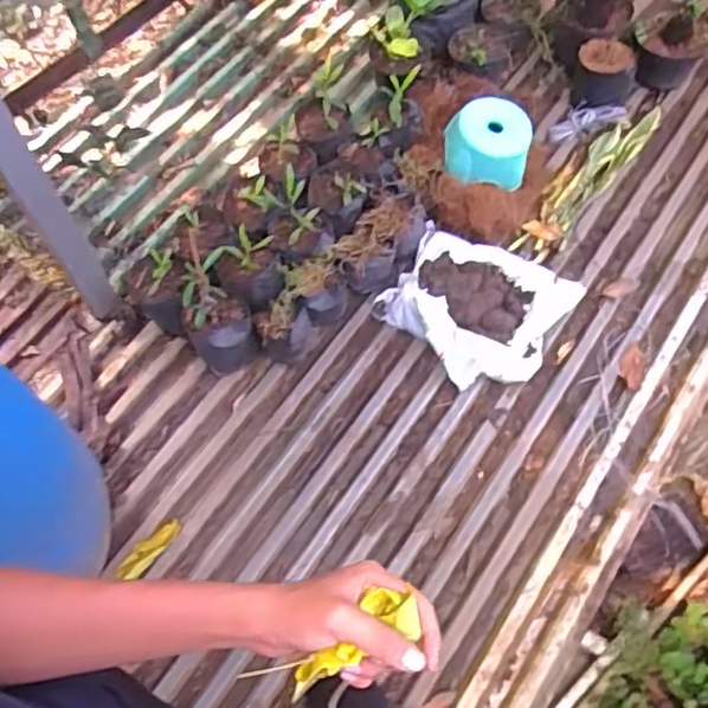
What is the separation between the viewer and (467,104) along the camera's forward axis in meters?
1.783

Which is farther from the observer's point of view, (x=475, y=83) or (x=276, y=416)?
(x=475, y=83)

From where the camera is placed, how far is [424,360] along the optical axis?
1610mm

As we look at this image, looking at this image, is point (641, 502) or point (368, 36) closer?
point (641, 502)

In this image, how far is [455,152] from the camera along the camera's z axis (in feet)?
5.709

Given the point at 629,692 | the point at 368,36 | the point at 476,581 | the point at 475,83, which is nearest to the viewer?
the point at 629,692

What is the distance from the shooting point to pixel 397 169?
5.656 feet

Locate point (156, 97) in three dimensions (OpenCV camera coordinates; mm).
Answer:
(-561, -729, 1972)

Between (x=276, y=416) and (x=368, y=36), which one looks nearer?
(x=276, y=416)

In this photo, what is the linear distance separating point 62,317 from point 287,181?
645 mm

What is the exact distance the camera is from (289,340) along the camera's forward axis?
1.571m

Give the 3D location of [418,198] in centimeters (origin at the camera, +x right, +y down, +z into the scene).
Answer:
(15.8, -38.1, 169.9)

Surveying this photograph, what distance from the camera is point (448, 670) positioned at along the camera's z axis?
1.342m

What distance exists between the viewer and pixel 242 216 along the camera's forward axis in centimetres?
166.1

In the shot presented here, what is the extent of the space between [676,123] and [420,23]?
75.5cm

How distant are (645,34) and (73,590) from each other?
6.572 ft

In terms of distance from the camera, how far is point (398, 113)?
1.796 m

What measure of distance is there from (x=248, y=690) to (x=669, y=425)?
1050mm

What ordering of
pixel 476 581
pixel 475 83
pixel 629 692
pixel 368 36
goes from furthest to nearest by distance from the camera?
pixel 368 36 > pixel 475 83 > pixel 476 581 > pixel 629 692

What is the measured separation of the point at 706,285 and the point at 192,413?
50.35 inches

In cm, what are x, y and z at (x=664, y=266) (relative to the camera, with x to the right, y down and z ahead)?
(77.6, -21.7, 173.2)

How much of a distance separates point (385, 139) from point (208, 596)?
4.778 feet

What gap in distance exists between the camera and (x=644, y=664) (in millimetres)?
1252
